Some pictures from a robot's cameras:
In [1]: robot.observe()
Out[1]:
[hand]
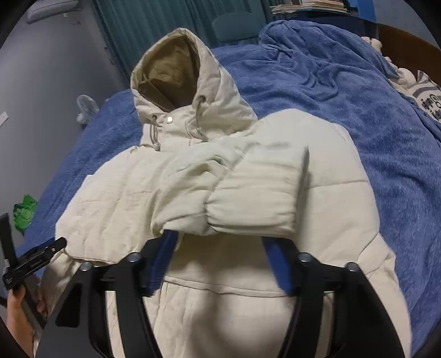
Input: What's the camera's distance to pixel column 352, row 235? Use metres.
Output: 0.124m from the camera.
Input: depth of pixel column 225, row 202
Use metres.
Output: About 0.099m.
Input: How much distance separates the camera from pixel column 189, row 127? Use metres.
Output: Looks like 0.300m.
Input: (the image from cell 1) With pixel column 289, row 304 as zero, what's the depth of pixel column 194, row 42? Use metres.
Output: About 0.147m further away.
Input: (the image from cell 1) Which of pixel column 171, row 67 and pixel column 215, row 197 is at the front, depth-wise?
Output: Pixel column 215, row 197 is nearer.
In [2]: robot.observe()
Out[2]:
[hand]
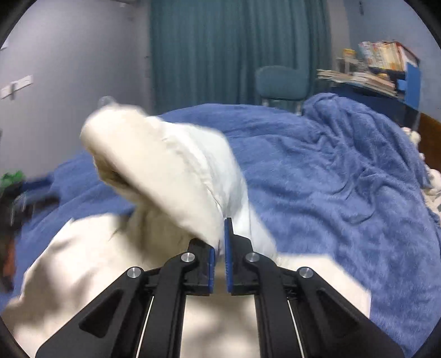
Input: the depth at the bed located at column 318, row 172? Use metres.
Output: The bed located at column 318, row 172 sits about 0.421m away.
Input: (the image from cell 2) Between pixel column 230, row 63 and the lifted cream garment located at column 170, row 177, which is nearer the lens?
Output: The lifted cream garment located at column 170, row 177 is closer to the camera.
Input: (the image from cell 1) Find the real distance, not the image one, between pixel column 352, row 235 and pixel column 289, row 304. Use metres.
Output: The distance is about 0.089m.
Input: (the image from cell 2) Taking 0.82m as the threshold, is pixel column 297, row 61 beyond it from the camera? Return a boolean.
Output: true
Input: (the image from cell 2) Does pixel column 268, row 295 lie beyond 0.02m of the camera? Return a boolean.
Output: true
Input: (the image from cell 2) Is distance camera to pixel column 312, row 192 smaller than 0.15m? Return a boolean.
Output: false
